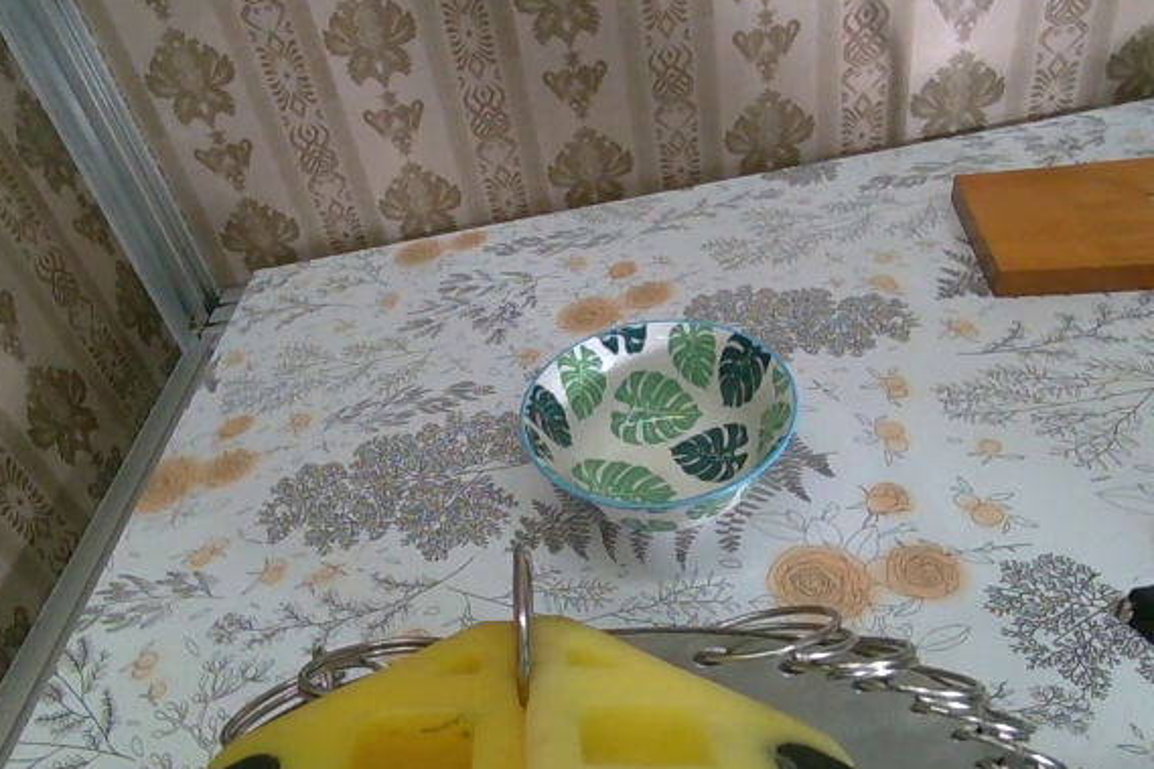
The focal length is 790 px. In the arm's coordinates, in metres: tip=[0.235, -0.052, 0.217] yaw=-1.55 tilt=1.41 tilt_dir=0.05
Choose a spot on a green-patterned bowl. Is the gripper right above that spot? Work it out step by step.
Green-patterned bowl: pixel (656, 418)
Going straight down, the gripper lands: below the image
Offset right in the image: about 0.037 m
Offset up in the image: about 0.257 m
Image right, in the arm's axes = (cos(yaw), sin(yaw)) = (cos(-1.55), sin(-1.55)) = (0.021, -1.000)
Image up, in the arm's axes = (-sin(yaw), cos(yaw)) = (1.000, 0.021)
Move = offset right * image right + offset up * image up = 0.037 * (0.021, -1.000) + 0.257 * (1.000, 0.021) = (0.258, -0.032) m
Goal = tip + move = (0.235, -0.052) + (0.258, -0.032) = (0.493, -0.084) m
Length of the move = sqrt(0.258^2 + (-0.032)^2) = 0.260 m
Lined up (within 0.02 m)? 0.260 >= 0.02, so no
